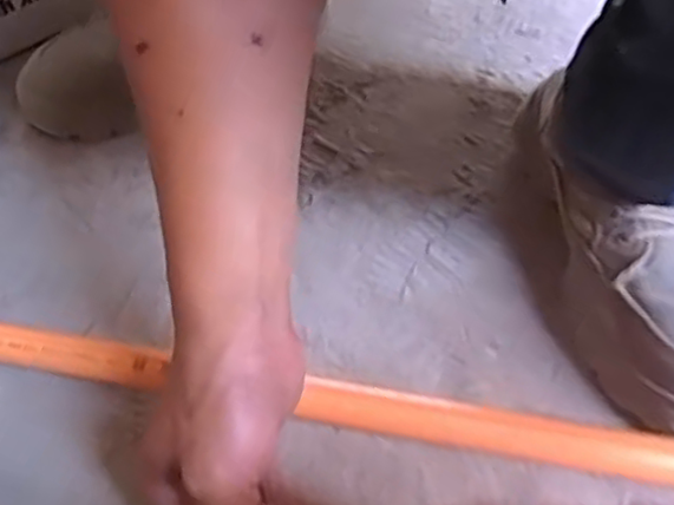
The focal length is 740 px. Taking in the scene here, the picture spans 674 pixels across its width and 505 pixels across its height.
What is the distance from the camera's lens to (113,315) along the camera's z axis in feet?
1.56

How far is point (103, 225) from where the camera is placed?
529 mm

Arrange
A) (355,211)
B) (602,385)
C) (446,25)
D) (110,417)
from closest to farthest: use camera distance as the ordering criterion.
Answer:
(110,417), (602,385), (355,211), (446,25)

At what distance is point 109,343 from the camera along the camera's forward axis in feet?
1.40

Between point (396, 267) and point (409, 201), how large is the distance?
6.4 centimetres

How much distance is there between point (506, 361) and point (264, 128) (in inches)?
9.96

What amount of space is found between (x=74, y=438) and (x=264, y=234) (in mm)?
191

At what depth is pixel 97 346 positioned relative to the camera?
0.42m

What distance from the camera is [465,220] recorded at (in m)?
0.57

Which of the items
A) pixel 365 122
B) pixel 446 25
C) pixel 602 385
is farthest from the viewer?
pixel 446 25

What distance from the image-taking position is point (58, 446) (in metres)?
0.41

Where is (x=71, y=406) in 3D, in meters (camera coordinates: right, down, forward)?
(-0.163, 0.096, 0.432)

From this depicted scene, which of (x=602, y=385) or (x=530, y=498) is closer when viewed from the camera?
(x=530, y=498)

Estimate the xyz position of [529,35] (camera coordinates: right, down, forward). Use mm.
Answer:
(160, -190, 709)

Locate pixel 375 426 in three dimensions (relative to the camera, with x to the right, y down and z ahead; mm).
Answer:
(20, 104, 455)

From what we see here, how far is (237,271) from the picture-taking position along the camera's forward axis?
33.1 cm

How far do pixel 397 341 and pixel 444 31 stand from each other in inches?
13.48

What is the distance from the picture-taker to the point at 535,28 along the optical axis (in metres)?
0.71

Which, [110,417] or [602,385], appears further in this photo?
[602,385]

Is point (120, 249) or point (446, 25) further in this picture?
point (446, 25)

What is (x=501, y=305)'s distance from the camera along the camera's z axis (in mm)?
528

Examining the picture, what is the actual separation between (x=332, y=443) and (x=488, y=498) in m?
0.09

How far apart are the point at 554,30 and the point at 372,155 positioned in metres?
0.23
